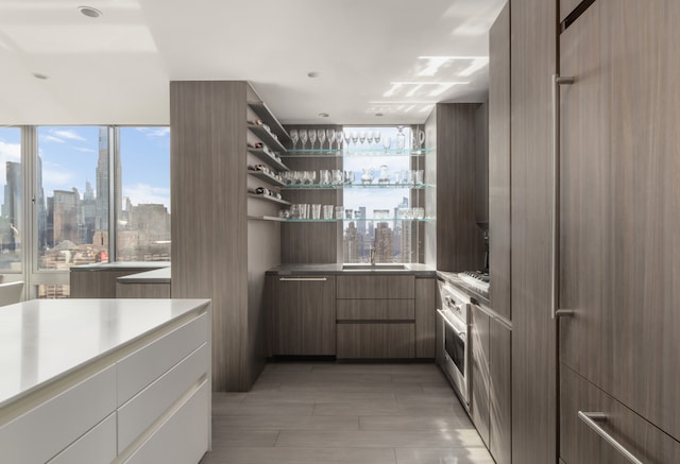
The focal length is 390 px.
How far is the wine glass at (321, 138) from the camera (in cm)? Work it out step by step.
Opposite edges: (321, 129), (321, 149)
True size ≈ 21.8 cm
Size in pixels = 149 − 129 = 20 px
Depth = focal length × true size / size in pixels = 390 × 21.8 / 20 = 425.1 cm
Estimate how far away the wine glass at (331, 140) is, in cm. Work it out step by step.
Opposite edges: (330, 129), (331, 149)
True size ≈ 22.1 cm
Size in pixels = √((331 − 330)² + (149 − 129)²) = 20 px
Depth = focal length × true size / size in pixels = 390 × 22.1 / 20 = 430.9 cm
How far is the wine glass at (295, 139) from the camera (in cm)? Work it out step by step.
Opposite edges: (293, 129), (296, 149)
True size ≈ 22.2 cm
Size in pixels = √((296 − 293)² + (149 − 129)²) = 20 px
Depth = focal length × true size / size in pixels = 390 × 22.2 / 20 = 432.9 cm
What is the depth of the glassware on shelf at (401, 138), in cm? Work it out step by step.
Opposite edges: (400, 126), (400, 153)
True size ≈ 29.8 cm
Size in pixels = 153 − 126 = 27 px
Depth = focal length × true size / size in pixels = 390 × 29.8 / 27 = 430.4 cm
